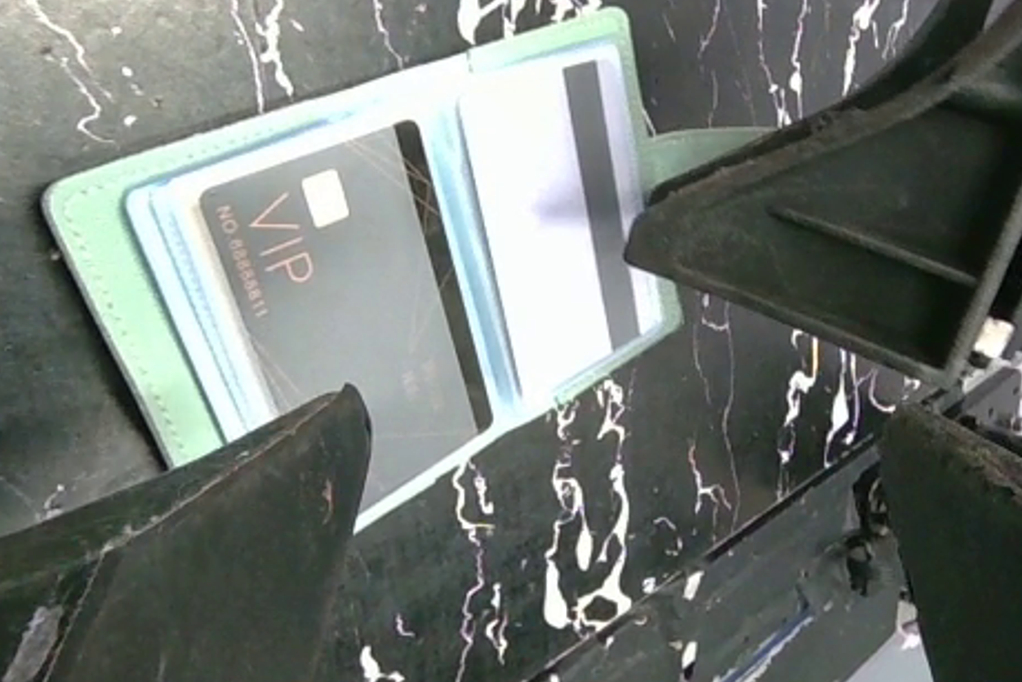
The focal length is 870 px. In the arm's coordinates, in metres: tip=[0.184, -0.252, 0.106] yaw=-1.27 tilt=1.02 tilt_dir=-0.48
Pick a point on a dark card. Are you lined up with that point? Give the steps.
Dark card: at (332, 249)
Going straight down, the gripper lands at: (361, 342)
Gap right in the image ≈ -0.006 m
Gap up in the image ≈ 0.023 m
Image right, in the arm's axes = (cos(yaw), sin(yaw)) = (cos(-1.27), sin(-1.27)) = (0.296, -0.955)
Image up, in the arm's axes = (-sin(yaw), cos(yaw)) = (0.955, 0.296)
Move = gap right × image right + gap up × image up = -0.006 × (0.296, -0.955) + 0.023 × (0.955, 0.296) = (0.020, 0.013) m
New position = tip + move = (0.184, -0.252) + (0.020, 0.013) = (0.204, -0.239) m
Length of the move = √(0.020² + 0.013²) = 0.024 m
Lined up (within 0.02 m)? 0.024 ≥ 0.02, so no
